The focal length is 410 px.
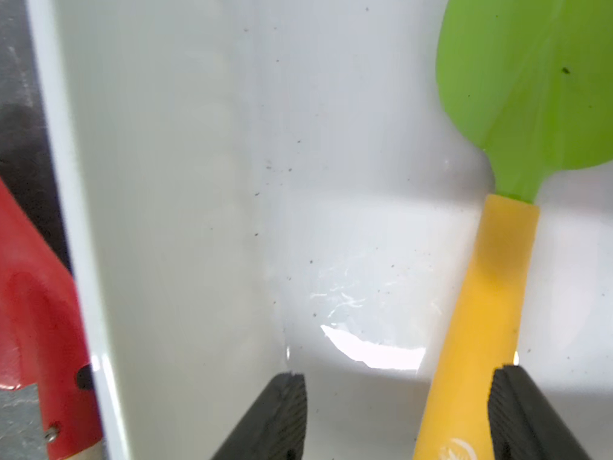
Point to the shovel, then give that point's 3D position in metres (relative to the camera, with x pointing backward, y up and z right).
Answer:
[571,9], at (-0.099, 0.060, 0.077)

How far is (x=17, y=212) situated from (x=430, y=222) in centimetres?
15.6

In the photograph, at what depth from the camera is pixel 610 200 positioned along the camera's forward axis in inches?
4.58

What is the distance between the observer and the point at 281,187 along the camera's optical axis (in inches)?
6.00

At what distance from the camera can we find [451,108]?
11.9 cm

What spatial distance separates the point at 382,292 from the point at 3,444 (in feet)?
0.64

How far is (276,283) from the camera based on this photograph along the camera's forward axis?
163 millimetres

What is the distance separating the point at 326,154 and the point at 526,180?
0.224 feet

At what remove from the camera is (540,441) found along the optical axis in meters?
0.07

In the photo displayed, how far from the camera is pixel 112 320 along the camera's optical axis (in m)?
0.11

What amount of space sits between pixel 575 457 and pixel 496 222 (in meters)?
0.07

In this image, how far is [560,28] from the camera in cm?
10.1

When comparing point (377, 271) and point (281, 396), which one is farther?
point (377, 271)

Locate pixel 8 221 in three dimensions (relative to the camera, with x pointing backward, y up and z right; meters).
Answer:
(-0.186, 0.005, -0.110)

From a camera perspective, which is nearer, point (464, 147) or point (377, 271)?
point (464, 147)

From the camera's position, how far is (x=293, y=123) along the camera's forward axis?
144mm

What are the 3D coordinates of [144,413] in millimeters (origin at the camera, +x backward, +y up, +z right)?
(-119, -41, -38)

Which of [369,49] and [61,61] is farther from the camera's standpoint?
[369,49]
